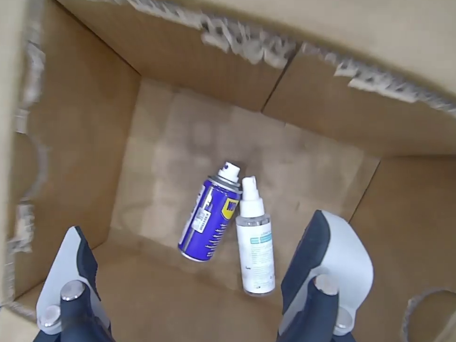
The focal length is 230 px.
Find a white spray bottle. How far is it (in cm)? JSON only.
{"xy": [256, 247], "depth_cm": 25.4}
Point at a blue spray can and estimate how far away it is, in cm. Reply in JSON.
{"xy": [211, 214], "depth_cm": 24.9}
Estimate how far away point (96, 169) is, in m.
0.24
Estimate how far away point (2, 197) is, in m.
0.15
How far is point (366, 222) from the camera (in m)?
0.24
